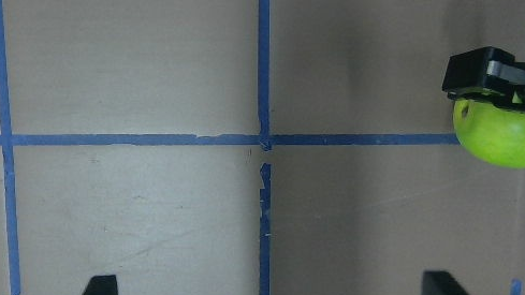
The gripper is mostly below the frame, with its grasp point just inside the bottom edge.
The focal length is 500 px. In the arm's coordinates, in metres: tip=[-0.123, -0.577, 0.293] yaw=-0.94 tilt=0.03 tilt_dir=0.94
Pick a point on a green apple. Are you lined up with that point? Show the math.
Green apple: at (506, 137)
Where the gripper would land: (247, 139)
Error right in the picture: about 0.207 m
Error up in the picture: about 0.006 m
Picture right, in the arm's axes = (cos(yaw), sin(yaw)) = (cos(-0.94), sin(-0.94)) = (0.590, -0.808)
Picture up, in the arm's axes = (-sin(yaw), cos(yaw)) = (0.808, 0.590)
Move = error right * picture right + error up * picture up = 0.207 * (0.590, -0.808) + 0.006 * (0.808, 0.590) = (0.127, -0.164) m
Target = tip + move = (-0.123, -0.577) + (0.127, -0.164) = (0.004, -0.741) m
Length of the move = sqrt(0.127^2 + (-0.164)^2) = 0.207 m
Lined up (within 0.02 m)? 0.207 >= 0.02, so no
